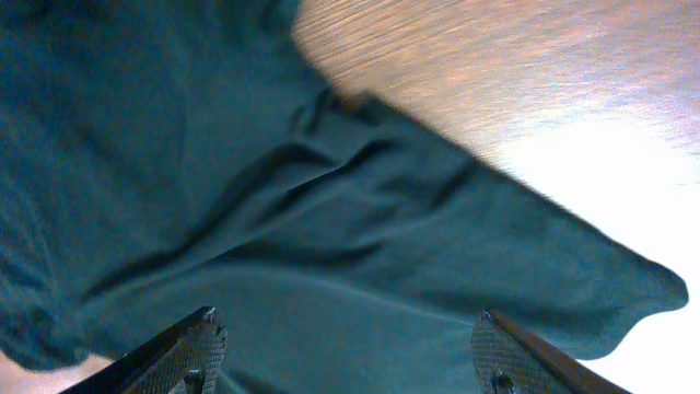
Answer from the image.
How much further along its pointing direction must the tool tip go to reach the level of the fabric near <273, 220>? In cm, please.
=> around 20.4 cm
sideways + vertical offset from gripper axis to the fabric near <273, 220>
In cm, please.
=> 6.6 cm to the left; 7.9 cm down
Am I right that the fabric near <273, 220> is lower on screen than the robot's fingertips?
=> no
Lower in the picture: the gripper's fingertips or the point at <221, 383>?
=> the point at <221, 383>
